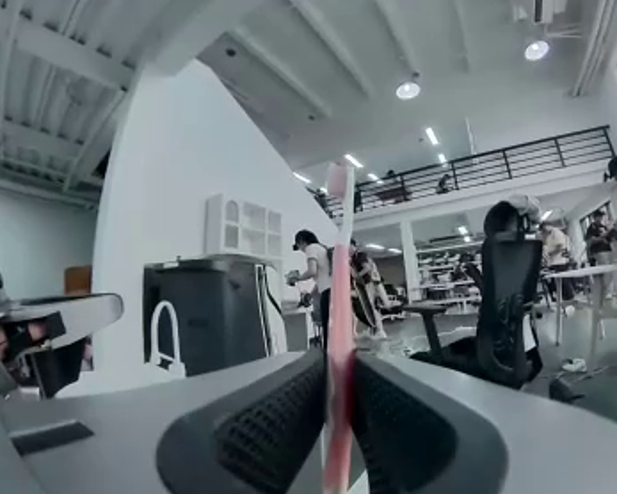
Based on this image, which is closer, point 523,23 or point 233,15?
point 233,15

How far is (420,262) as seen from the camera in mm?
6340

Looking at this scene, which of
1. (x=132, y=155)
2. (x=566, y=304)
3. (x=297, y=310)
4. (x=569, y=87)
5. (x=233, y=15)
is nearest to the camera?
(x=233, y=15)

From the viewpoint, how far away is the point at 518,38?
3.840 meters

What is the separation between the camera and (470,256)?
5.663 m

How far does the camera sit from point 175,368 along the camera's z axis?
0.892m

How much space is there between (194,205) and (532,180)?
20.740 ft

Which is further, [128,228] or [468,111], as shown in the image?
[468,111]

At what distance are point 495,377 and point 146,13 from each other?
110.68 inches

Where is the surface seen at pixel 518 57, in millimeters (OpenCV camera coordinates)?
(4982, -4495, 4318)

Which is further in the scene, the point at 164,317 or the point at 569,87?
the point at 569,87

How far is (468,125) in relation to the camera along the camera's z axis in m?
5.384

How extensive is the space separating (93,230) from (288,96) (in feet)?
17.670

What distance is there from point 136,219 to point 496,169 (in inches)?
269.59

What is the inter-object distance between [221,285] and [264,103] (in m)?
6.621

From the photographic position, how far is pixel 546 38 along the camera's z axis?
10.108 ft

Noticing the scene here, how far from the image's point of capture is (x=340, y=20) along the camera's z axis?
4428mm

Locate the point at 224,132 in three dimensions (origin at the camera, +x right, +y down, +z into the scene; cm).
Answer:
(-103.9, -136.5, 303.2)

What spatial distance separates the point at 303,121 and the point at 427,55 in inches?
156.23

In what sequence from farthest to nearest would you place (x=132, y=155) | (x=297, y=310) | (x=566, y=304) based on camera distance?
(x=566, y=304) > (x=297, y=310) > (x=132, y=155)

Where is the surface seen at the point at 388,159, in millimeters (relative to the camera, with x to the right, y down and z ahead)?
(2356, -2602, 7418)

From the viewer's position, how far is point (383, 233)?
6.891m

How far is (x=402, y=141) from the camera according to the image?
6882 millimetres
